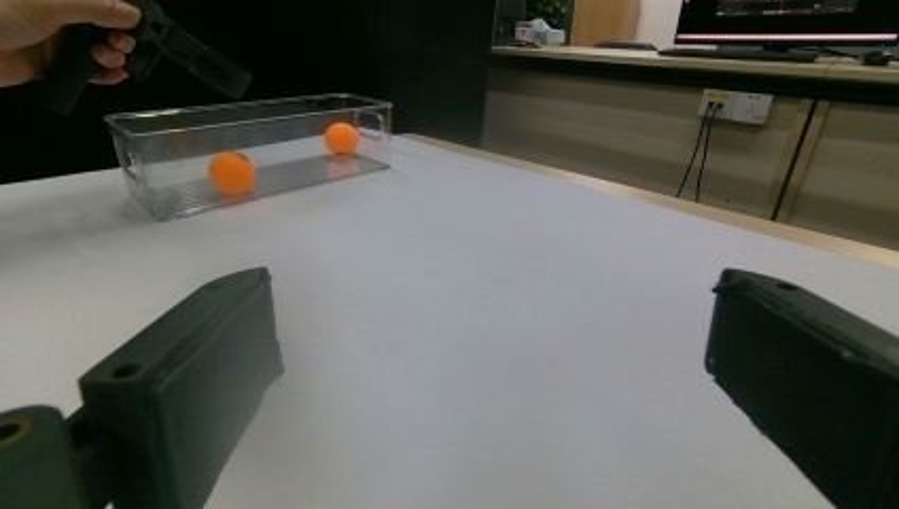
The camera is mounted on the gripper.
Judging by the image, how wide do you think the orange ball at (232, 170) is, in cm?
I'd estimate 4.2 cm.
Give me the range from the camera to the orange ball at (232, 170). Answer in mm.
That's 402 mm.
